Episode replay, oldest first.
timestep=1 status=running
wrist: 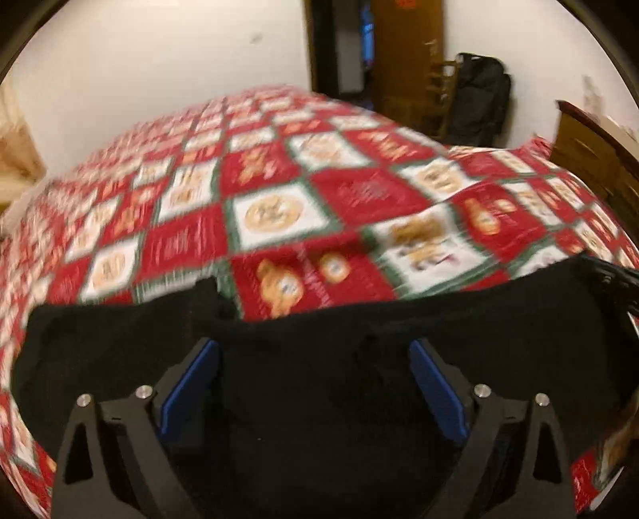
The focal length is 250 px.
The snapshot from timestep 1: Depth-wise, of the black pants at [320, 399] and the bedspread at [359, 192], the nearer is the black pants.
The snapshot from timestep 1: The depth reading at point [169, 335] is 0.126 m.
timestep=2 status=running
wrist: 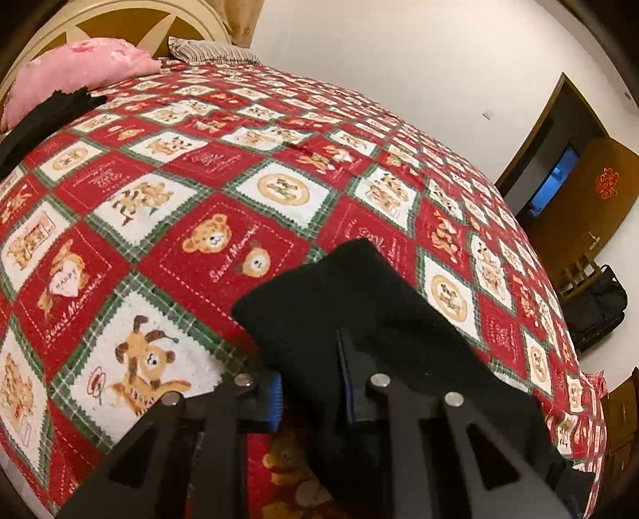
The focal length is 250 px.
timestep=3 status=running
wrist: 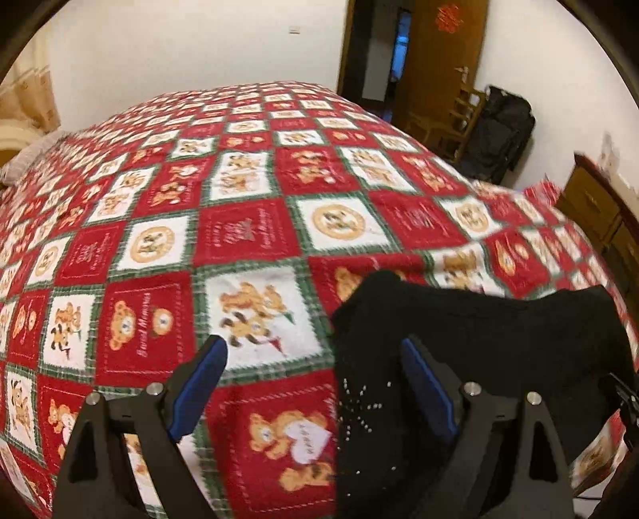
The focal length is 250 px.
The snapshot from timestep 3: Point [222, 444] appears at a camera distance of 0.114 m.
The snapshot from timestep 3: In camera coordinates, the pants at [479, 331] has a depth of 0.126 m.
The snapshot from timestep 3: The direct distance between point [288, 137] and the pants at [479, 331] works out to 0.413 m.
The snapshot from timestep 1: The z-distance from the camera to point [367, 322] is 0.123 m.
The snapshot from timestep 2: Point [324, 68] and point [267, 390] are 2.267 m apart.
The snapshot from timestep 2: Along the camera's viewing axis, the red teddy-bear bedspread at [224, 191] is 0.195 m out.
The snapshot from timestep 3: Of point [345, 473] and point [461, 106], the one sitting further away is point [461, 106].
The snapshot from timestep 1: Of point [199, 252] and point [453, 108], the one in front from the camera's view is point [199, 252].
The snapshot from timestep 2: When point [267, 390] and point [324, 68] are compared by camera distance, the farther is point [324, 68].
